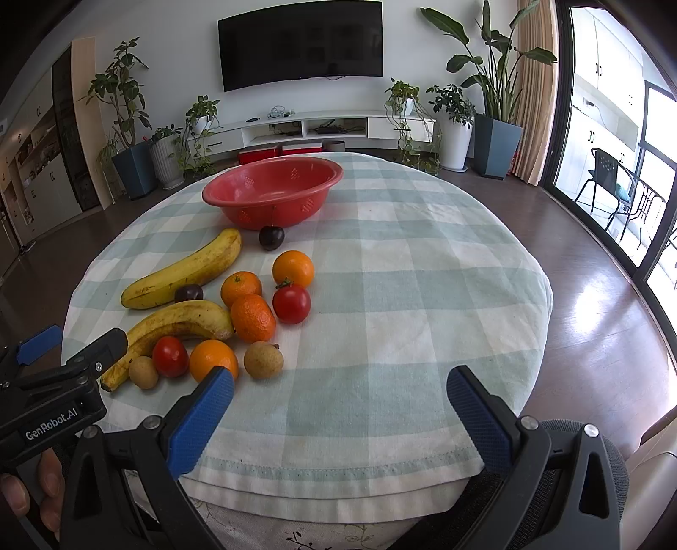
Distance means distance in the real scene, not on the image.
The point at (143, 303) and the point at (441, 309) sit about 29.6 cm from each other.
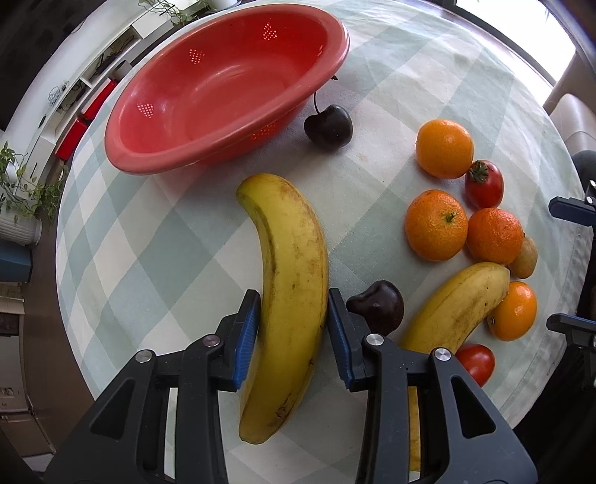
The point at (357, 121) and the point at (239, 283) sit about 13.5 cm from each other.
